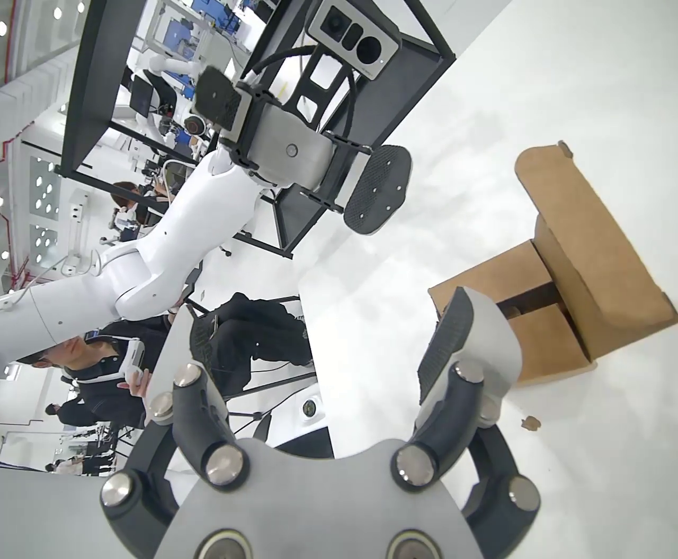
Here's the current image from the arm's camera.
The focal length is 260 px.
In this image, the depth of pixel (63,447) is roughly 272.2 cm.
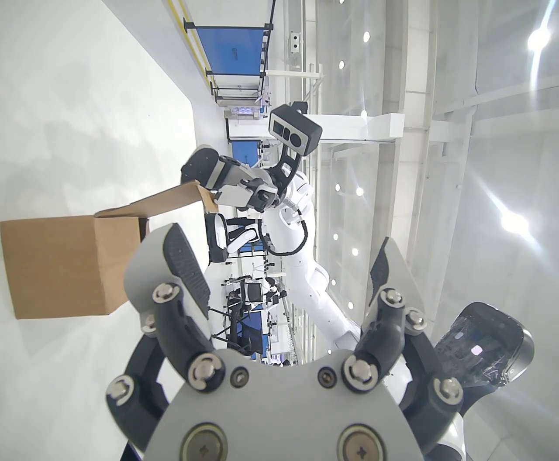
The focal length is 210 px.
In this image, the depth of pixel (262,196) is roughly 27.6 cm.
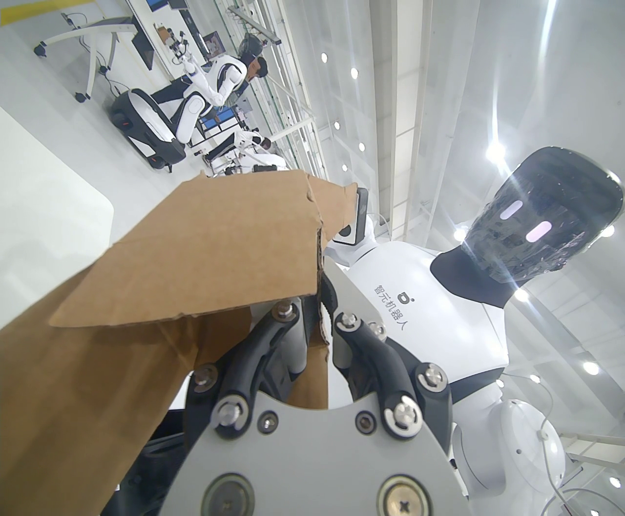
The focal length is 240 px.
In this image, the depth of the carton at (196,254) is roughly 9.9 cm.
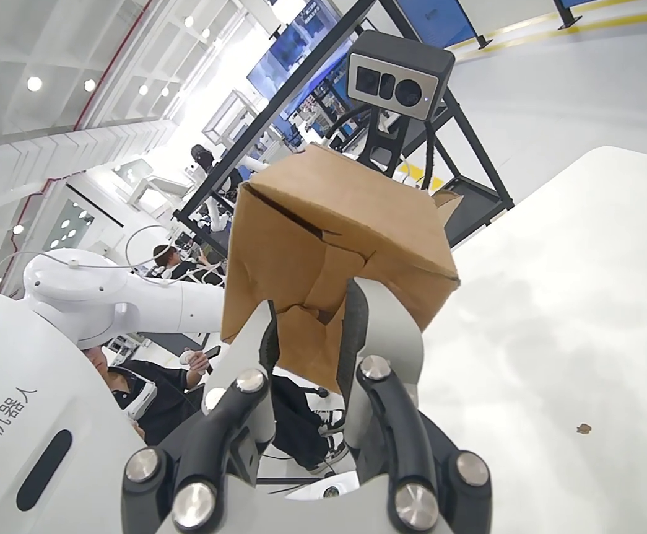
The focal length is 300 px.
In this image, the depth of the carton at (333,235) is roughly 12.5 cm.
